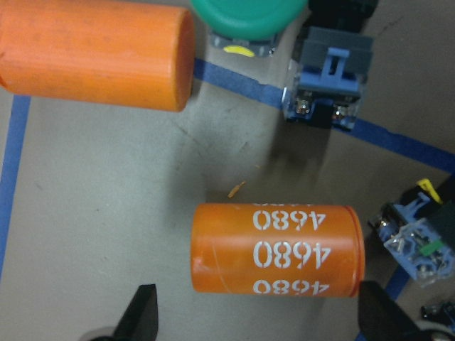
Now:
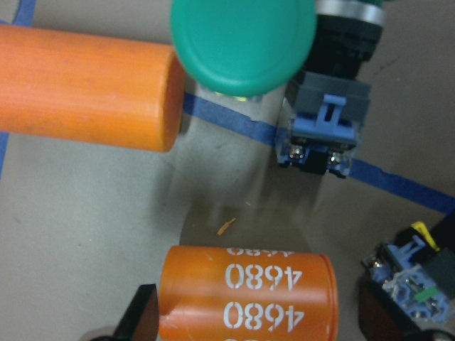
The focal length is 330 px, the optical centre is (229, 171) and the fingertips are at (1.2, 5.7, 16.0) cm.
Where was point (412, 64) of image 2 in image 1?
[415, 23]
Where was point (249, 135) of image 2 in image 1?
[258, 98]
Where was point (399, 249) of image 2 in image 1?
[405, 207]
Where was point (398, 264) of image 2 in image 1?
[404, 220]
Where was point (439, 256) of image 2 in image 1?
[443, 208]
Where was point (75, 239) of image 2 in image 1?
[93, 204]
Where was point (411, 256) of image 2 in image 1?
[416, 212]
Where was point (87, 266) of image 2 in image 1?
[104, 231]
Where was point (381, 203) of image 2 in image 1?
[387, 163]
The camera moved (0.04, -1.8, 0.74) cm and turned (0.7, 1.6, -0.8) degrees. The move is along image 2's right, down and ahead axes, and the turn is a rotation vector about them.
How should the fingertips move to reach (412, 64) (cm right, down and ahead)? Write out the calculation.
In image 1: (415, 23)
Lens distortion: small
With the camera's turn undone = (415, 23) rotated by (-0.7, -1.6, 0.8) degrees = (404, 32)
Parallax in y = 32 - 64 = -32 px
Pixels from centre = 32 - 171 = -139 px
Depth = (focal length * move down - pixels from centre * move ahead) / parallax = (330 * (-1.8) - (-139) * 0.74) / (-32) = (-594 - (-102.86)) / (-32) = -491.14 / (-32) = 15.3 cm
Right of the camera = (x - centre x) * depth / focal length = (412 - 229) * 15.3 / 330 = 8.5 cm
Down from the camera = (y - centre y) * depth / focal length = (64 - 171) * 15.3 / 330 = -5.0 cm
Offset = (right, down, depth) - fingertips = (8.5, -5.0, 15.3) - (1.2, 5.7, 16.0) = (7.3, -10.7, -0.7) cm
Between the fingers? no
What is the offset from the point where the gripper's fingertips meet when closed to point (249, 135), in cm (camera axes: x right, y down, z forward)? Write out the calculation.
In image 1: (258, 98)
Lens distortion: small
With the camera's turn undone = (258, 98) rotated by (-0.7, -1.6, 0.8) degrees = (250, 103)
Parallax in y = 103 - 135 = -32 px
Pixels from centre = 103 - 171 = -68 px
Depth = (focal length * move down - pixels from centre * move ahead) / parallax = (330 * (-1.8) - (-68) * 0.74) / (-32) = (-594 - (-50.32)) / (-32) = -543.68 / (-32) = 17.0 cm
Right of the camera = (x - centre x) * depth / focal length = (249 - 229) * 17.0 / 330 = 1.0 cm
Down from the camera = (y - centre y) * depth / focal length = (135 - 171) * 17.0 / 330 = -1.9 cm
Offset = (right, down, depth) - fingertips = (1.0, -1.9, 17.0) - (1.2, 5.7, 16.0) = (-0.2, -7.6, 1.0) cm
Between the fingers? no
